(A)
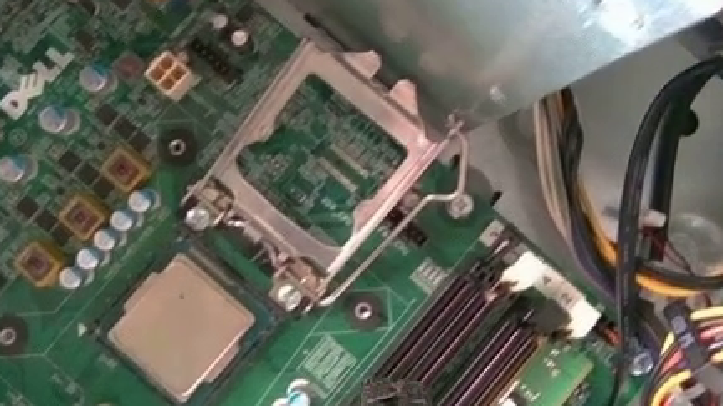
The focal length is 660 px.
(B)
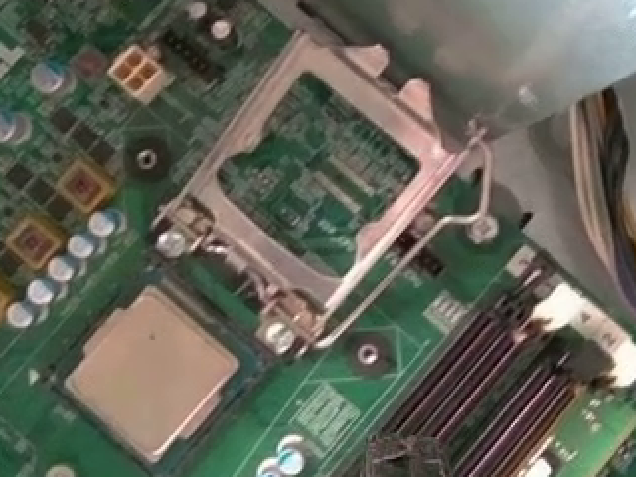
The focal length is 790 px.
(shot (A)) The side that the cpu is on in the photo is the left.
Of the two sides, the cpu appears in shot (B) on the left.
